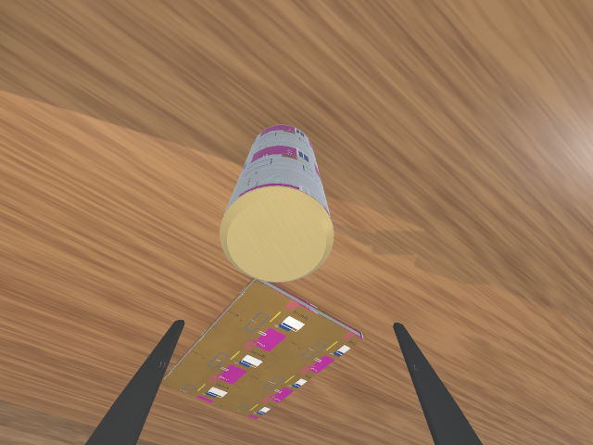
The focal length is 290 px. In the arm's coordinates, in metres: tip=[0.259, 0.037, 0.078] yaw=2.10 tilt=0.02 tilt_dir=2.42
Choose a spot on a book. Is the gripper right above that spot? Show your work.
Book: at (260, 350)
Spot straight below the gripper: (289, 195)
Offset right in the picture ~ -0.033 m
Offset up in the picture ~ -0.210 m
Picture right, in the arm's axes = (cos(yaw), sin(yaw)) = (cos(2.10), sin(2.10)) = (-0.505, 0.863)
Picture up, in the arm's axes = (-sin(yaw), cos(yaw)) = (-0.863, -0.505)
Move = offset right * picture right + offset up * picture up = -0.033 * (-0.505, 0.863) + (-0.210) * (-0.863, -0.505) = (0.198, 0.078) m
Goal = tip + move = (0.259, 0.037) + (0.198, 0.078) = (0.457, 0.115) m
Distance to move = sqrt(0.198**2 + 0.078**2) = 0.213 m
Lined up (within 0.02 m)? 0.213 >= 0.02, so no
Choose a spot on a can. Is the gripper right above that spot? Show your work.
Can: at (278, 210)
Spot straight below the gripper: (289, 195)
Offset right in the picture ~ -0.005 m
Offset up in the picture ~ 0.054 m (measured parallel to the ground, though from here the point appears below the landing spot)
Picture right, in the arm's axes = (cos(yaw), sin(yaw)) = (cos(2.10), sin(2.10)) = (-0.505, 0.863)
Picture up, in the arm's axes = (-sin(yaw), cos(yaw)) = (-0.863, -0.505)
Move = offset right * picture right + offset up * picture up = -0.005 * (-0.505, 0.863) + 0.054 * (-0.863, -0.505) = (-0.044, -0.032) m
Goal = tip + move = (0.259, 0.037) + (-0.044, -0.032) = (0.215, 0.005) m
Distance to move = sqrt((-0.044)**2 + (-0.032)**2) = 0.054 m
Lined up (within 0.02 m)? 0.054 >= 0.02, so no
